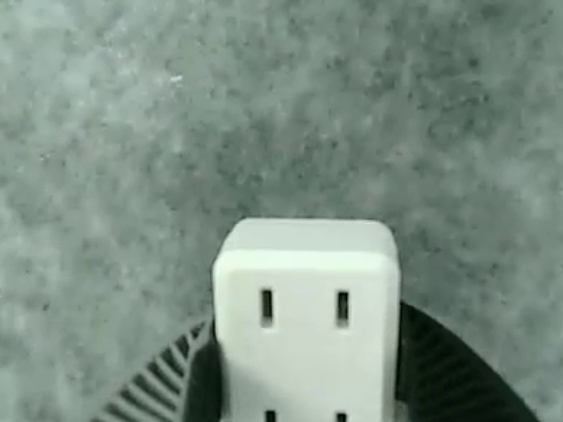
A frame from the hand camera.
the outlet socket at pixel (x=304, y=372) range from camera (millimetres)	101
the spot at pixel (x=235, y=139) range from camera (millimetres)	106
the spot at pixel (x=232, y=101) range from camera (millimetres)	104
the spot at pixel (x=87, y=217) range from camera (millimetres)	112
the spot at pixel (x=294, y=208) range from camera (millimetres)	110
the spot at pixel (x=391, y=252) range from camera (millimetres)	97
